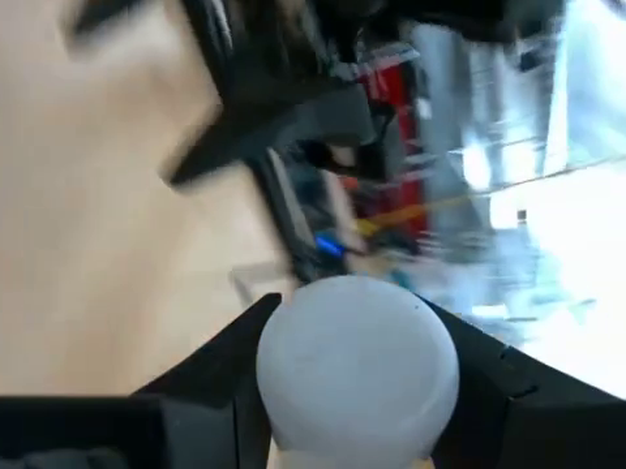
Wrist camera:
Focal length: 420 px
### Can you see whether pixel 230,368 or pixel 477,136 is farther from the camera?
pixel 477,136

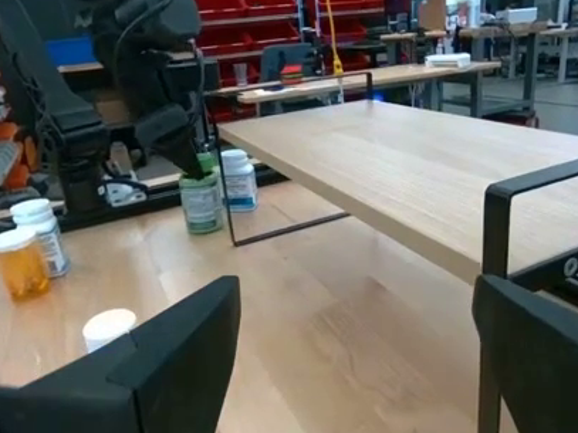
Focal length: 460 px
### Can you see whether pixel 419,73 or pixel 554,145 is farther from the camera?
pixel 419,73

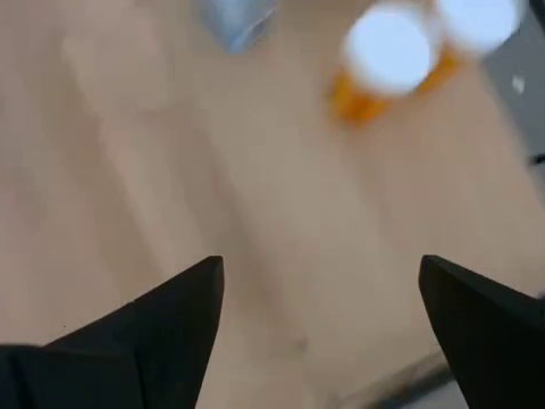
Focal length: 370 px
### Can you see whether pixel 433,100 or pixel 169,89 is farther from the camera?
pixel 169,89

